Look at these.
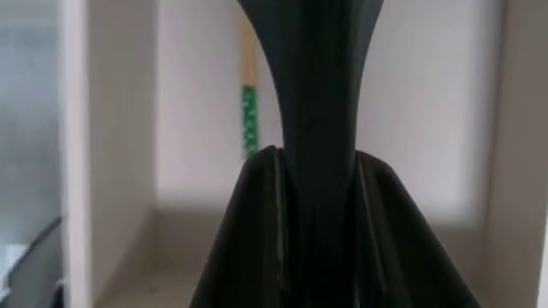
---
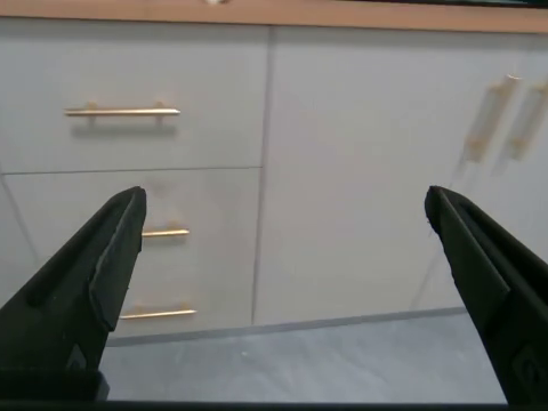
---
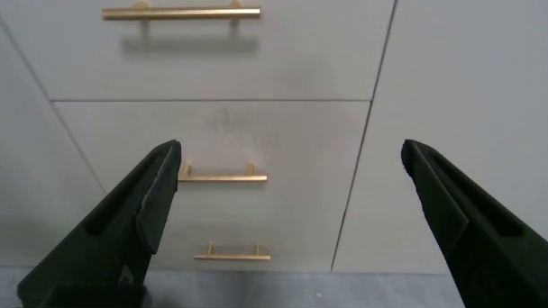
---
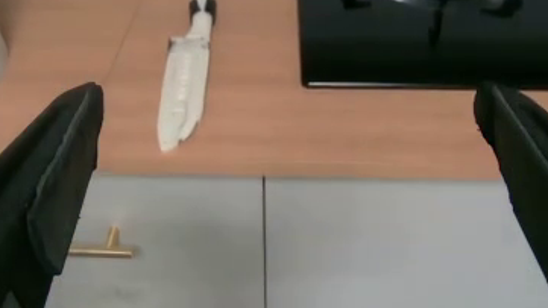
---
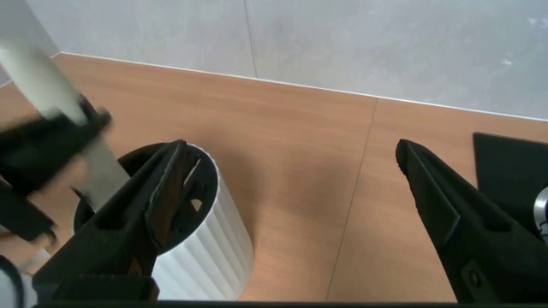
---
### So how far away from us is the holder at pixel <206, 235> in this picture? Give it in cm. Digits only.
27.6

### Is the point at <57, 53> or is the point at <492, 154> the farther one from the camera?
point at <57, 53>

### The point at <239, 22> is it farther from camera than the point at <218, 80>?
no

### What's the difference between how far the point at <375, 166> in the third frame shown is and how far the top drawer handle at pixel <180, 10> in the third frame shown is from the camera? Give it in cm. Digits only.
19.0

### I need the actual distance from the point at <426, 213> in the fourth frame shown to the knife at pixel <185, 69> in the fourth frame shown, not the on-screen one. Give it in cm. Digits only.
26.9

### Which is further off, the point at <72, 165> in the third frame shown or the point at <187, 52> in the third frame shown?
point at <72, 165> in the third frame shown

